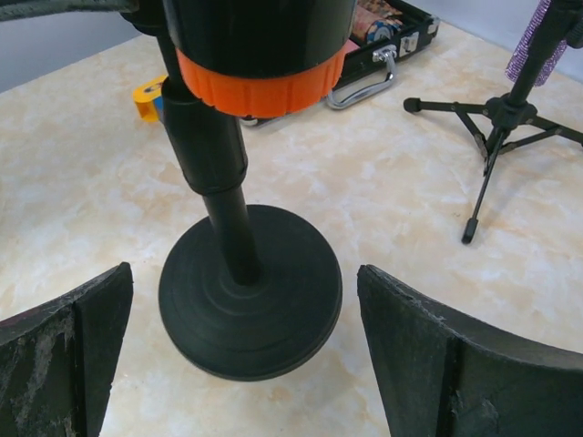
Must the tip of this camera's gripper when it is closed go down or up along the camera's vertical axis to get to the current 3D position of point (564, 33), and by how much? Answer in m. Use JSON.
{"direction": "up", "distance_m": 0.156}

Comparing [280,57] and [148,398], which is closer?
[280,57]

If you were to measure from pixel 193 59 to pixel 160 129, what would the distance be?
0.45 metres

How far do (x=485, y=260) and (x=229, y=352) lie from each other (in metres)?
0.26

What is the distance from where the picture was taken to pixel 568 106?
47.2cm

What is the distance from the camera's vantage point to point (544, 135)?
401mm

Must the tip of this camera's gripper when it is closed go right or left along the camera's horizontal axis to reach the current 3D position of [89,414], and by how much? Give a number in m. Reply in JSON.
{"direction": "left", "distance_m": 0.039}

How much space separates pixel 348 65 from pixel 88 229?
1.163ft

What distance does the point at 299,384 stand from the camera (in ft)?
0.97

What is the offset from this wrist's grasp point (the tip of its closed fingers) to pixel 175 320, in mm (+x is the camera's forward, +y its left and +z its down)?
(61, 45, 34)

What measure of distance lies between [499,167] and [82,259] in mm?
429

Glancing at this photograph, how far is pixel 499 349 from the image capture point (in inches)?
3.06

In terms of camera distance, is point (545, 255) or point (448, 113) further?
point (448, 113)

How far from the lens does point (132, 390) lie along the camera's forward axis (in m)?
0.29

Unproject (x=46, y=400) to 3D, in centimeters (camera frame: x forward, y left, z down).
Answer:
(8.2, 5.5, 4.1)

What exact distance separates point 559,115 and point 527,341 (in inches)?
18.60

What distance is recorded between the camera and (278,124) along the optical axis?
0.48 metres

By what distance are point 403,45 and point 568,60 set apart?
212 mm

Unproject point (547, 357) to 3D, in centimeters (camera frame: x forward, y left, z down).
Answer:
(7.3, -4.5, 2.4)

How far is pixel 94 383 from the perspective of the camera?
107mm

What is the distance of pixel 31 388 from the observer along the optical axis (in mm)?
76

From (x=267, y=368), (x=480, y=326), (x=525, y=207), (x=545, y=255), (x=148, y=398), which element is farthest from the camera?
(x=525, y=207)

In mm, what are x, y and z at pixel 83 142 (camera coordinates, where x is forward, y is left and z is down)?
(472, 262, -96)

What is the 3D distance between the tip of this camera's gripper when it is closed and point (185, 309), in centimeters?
7.9

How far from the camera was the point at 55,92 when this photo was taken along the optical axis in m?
0.54

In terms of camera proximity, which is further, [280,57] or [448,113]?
[448,113]

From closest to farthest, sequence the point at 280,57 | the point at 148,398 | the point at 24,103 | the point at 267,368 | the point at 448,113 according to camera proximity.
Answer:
the point at 280,57
the point at 267,368
the point at 148,398
the point at 448,113
the point at 24,103
